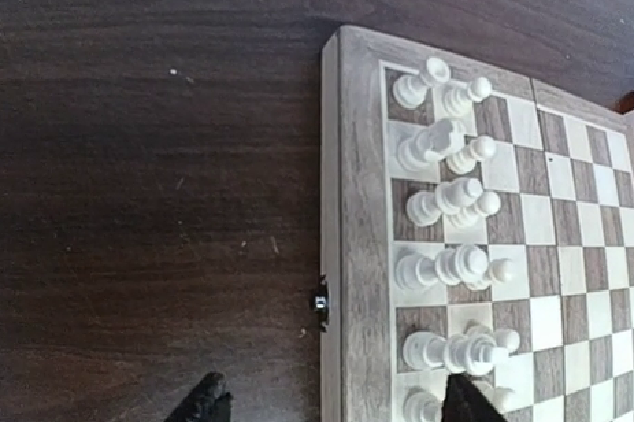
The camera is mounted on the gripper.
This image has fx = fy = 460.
1. Is it a move to the right to line the TCP up with the board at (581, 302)?
yes
2. Report the depth value at the board. Use centimetres. Just the number.
25
